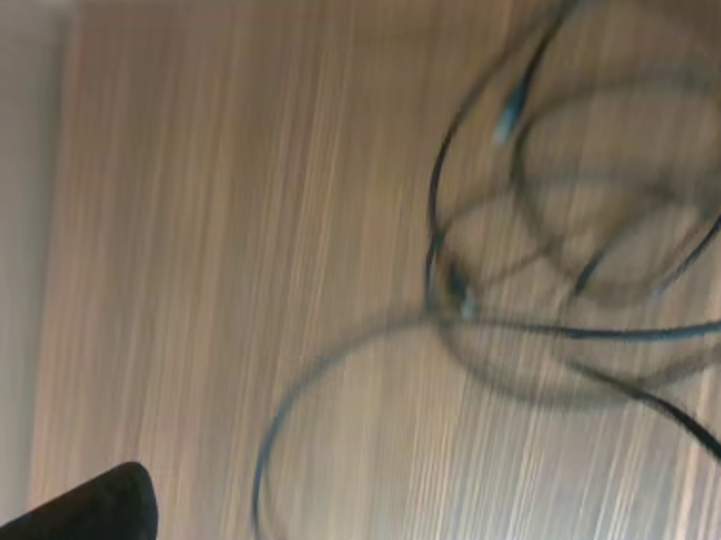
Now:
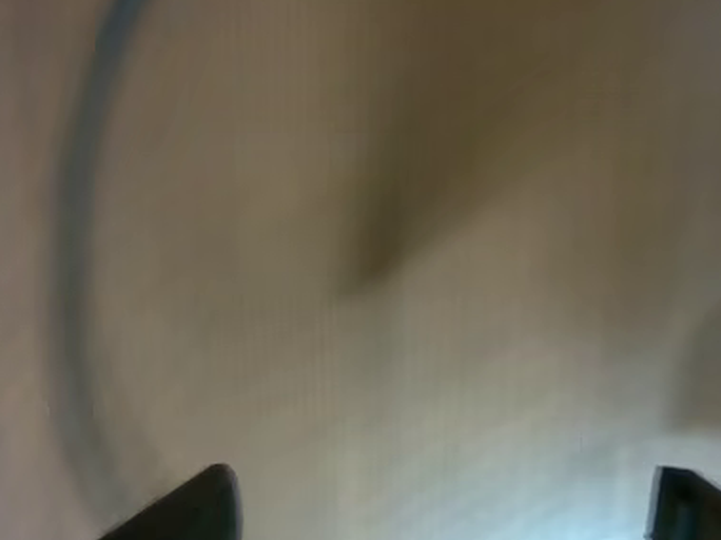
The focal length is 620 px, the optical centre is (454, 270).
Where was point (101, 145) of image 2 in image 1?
[286, 422]
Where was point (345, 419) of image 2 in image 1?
[357, 537]
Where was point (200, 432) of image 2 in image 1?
[304, 534]
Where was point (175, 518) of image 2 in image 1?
on the gripper
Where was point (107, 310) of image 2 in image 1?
[276, 481]
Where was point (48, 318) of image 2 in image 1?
[251, 478]
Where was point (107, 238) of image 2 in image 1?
[282, 455]
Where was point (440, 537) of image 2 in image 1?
out of view
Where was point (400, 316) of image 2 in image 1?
[379, 504]
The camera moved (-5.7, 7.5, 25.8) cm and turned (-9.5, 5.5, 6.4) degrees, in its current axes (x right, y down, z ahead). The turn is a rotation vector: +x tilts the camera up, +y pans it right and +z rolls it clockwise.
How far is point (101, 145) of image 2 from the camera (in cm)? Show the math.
In image 1: (286, 422)
Lens distortion: small
With the camera's turn undone = (286, 422) rotated by (9.5, -5.5, -6.4) degrees = (239, 340)
Parallax in y = 340 - 145 = 195 px
Pixels from centre = 340 - 270 = 70 px
Depth = (focal length × move down - pixels from centre × move ahead) / parallax = (620 × 7.5 - 70 × 25.8) / 195 = (4650 - 1806) / 195 = 2844 / 195 = 14.6 cm
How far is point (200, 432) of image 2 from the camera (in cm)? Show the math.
In image 1: (304, 534)
Lens distortion: small
With the camera's turn undone = (304, 534) rotated by (9.5, -5.5, -6.4) degrees = (274, 442)
Parallax in x = 274 - 200 = 74 px
Pixels from centre = 274 - 454 = -180 px
Depth = (focal length × move right - pixels from centre × move ahead) / parallax = (620 × (-5.7) - (-180) × 25.8) / 74 = (-3534 - (-4644)) / 74 = 1110 / 74 = 15.0 cm
